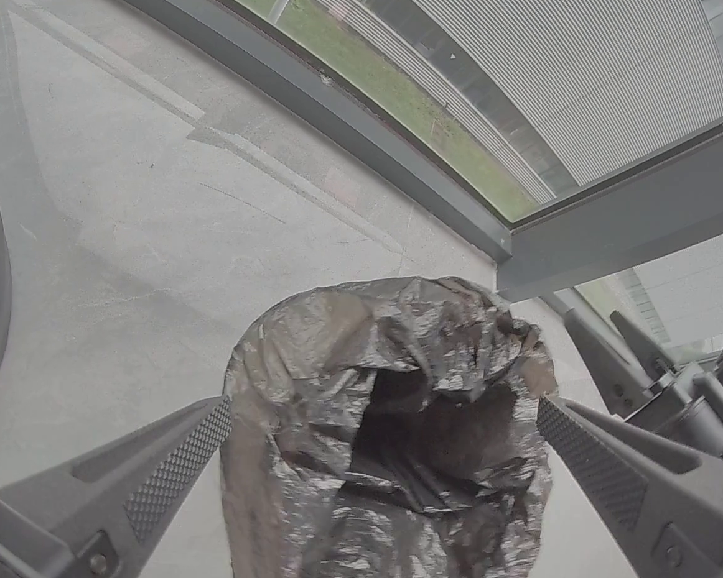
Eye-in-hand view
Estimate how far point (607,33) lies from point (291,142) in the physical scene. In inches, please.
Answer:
approximately 19.8 inches
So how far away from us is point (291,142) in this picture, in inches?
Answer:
approximately 17.7 inches
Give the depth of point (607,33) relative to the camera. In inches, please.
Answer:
approximately 11.5 inches
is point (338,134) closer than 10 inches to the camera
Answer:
nope
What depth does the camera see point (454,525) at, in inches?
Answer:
approximately 9.3 inches
